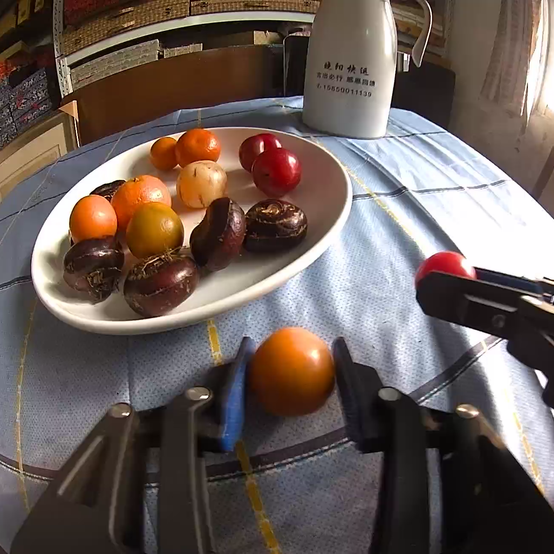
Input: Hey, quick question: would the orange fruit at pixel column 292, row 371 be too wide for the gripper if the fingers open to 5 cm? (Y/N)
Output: N
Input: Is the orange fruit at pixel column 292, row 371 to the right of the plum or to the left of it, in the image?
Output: left
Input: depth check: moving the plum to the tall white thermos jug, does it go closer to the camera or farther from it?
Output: farther
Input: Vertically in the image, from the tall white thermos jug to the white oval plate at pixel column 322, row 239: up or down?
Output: down
